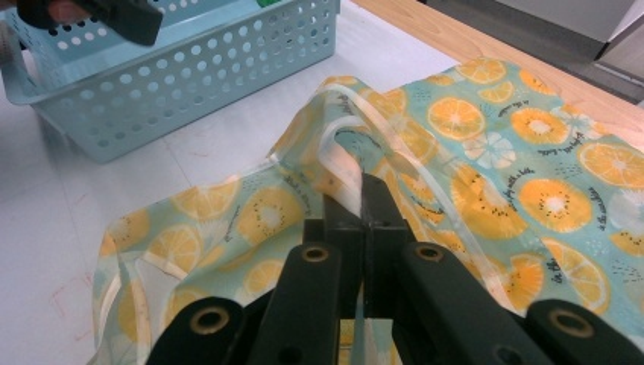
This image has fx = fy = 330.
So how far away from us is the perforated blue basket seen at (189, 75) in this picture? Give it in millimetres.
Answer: Approx. 287 millimetres.
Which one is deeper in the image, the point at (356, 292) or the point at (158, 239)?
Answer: The point at (158, 239).
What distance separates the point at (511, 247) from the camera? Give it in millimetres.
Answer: Approx. 218 millimetres.
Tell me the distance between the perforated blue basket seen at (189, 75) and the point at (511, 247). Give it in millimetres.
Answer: Approx. 285 millimetres.
